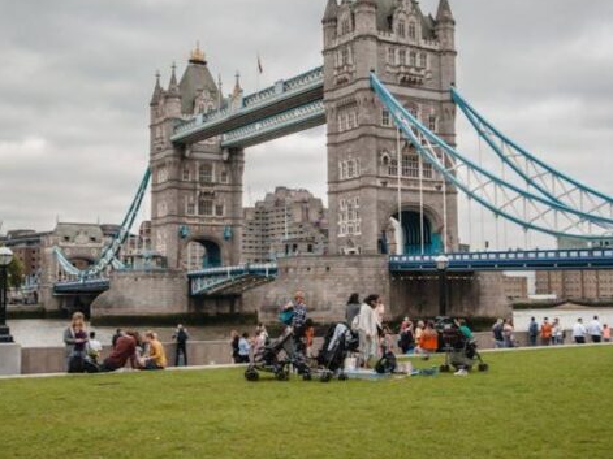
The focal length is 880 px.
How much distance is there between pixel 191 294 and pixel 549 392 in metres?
63.7

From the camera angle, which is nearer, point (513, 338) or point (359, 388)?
point (359, 388)

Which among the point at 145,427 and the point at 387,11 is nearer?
the point at 145,427

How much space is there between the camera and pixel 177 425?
10858 mm

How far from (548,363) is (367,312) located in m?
4.32

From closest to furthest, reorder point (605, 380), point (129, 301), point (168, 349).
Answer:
point (605, 380), point (168, 349), point (129, 301)

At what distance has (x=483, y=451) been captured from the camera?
9.15m

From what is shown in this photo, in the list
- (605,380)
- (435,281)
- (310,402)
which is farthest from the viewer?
(435,281)

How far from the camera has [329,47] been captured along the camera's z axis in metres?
62.6

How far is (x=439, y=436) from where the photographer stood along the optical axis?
10063 millimetres

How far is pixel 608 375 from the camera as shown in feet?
52.8

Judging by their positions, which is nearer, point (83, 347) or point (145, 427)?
point (145, 427)

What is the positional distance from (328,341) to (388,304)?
129ft

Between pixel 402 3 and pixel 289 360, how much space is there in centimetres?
4990

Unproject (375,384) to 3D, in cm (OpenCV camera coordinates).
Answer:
(119, 267, 1536)

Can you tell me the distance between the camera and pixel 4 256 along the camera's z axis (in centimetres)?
2002

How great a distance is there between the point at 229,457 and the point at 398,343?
52.6 ft

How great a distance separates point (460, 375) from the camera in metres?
16.8

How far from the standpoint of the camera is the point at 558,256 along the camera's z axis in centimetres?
4813

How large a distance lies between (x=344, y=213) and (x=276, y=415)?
50.4 metres

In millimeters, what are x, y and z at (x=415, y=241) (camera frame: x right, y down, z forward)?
(8048, 849, 64968)

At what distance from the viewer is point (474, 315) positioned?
5848 centimetres

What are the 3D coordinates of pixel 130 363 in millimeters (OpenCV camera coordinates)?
(-3707, 2823, 18754)
